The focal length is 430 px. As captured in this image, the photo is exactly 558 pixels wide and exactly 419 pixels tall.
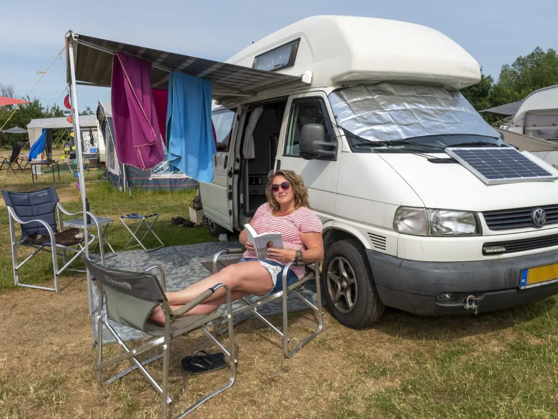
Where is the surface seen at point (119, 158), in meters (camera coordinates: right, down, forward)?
(-1.54, -0.49, 4.23)

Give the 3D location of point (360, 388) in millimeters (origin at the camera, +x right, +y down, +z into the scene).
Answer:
(554, 1207, 2904)

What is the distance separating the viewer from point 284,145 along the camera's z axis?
473cm

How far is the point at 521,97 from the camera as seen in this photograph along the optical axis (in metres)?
43.2

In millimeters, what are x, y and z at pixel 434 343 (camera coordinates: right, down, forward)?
(1256, 1081, 3464)

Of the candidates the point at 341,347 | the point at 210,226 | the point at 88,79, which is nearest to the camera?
the point at 341,347

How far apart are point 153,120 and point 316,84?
1.65 m

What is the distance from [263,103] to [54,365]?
3552 mm

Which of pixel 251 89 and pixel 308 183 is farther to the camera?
pixel 251 89

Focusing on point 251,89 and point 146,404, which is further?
point 251,89

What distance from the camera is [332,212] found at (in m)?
3.85

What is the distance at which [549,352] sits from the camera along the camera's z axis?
10.4 ft

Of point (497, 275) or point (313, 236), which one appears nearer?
point (497, 275)

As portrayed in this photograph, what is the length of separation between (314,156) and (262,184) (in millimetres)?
2846

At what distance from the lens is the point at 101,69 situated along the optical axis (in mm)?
4605

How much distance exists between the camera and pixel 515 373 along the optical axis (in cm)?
294

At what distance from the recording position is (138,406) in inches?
110

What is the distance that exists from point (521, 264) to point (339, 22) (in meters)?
2.72

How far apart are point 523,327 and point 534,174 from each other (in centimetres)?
130

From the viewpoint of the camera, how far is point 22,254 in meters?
6.49

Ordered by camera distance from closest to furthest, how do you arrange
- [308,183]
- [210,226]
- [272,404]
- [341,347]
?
1. [272,404]
2. [341,347]
3. [308,183]
4. [210,226]

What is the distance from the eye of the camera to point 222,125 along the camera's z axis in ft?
21.8

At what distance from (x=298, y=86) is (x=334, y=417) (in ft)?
10.5
